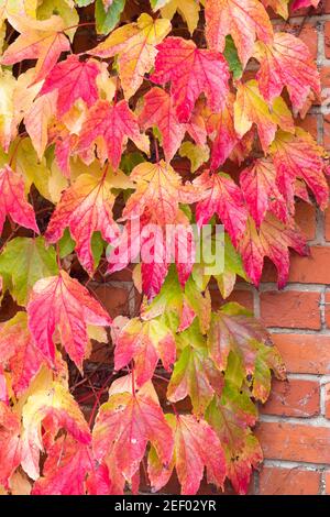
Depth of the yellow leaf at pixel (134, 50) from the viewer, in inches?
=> 64.1
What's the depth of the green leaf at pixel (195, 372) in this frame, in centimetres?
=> 179.5
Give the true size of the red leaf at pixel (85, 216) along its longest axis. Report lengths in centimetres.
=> 13.4
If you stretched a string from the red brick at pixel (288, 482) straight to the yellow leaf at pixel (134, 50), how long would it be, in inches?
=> 31.0
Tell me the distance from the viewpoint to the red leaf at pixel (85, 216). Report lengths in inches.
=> 65.6
